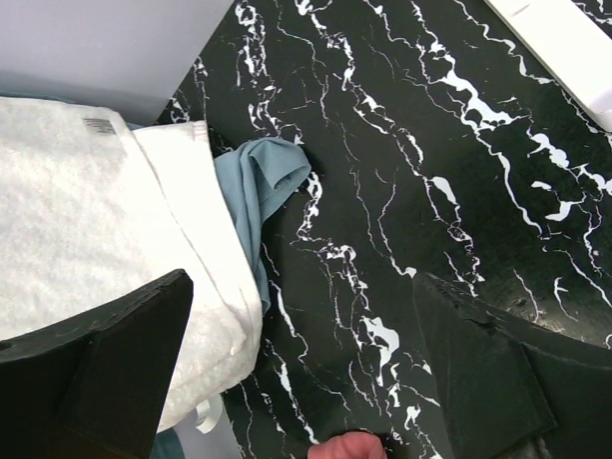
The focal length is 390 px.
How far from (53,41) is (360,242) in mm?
387

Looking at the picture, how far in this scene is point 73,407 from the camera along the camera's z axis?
0.075m

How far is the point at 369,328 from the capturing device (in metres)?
0.331

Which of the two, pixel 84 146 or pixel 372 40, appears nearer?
pixel 372 40

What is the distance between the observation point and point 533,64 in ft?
0.840

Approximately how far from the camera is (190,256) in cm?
39.9

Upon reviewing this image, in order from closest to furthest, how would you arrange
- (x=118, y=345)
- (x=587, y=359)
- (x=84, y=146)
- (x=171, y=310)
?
(x=587, y=359)
(x=118, y=345)
(x=171, y=310)
(x=84, y=146)

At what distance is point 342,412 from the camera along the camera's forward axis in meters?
0.346

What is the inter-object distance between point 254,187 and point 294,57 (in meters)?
0.139

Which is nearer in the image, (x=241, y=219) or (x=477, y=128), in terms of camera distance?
(x=477, y=128)

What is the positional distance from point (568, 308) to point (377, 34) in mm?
257

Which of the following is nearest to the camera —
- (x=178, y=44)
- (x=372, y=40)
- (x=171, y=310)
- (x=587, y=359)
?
(x=587, y=359)

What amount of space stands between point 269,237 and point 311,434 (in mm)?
197

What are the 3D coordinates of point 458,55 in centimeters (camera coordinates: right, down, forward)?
(11.4, -12.9, 28.8)

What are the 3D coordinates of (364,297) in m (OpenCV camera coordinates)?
(0.051, 0.058, 0.334)

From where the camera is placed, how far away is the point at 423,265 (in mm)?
301

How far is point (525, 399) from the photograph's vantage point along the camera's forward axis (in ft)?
0.250

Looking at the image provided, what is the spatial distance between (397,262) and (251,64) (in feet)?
0.918

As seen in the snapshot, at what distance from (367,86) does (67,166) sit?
31.5cm

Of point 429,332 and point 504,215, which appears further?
point 504,215

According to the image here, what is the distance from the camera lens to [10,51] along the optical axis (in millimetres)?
401

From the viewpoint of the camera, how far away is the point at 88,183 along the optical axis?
0.408 meters

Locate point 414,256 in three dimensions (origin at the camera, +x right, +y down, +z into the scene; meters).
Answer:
(0.086, 0.021, 0.306)
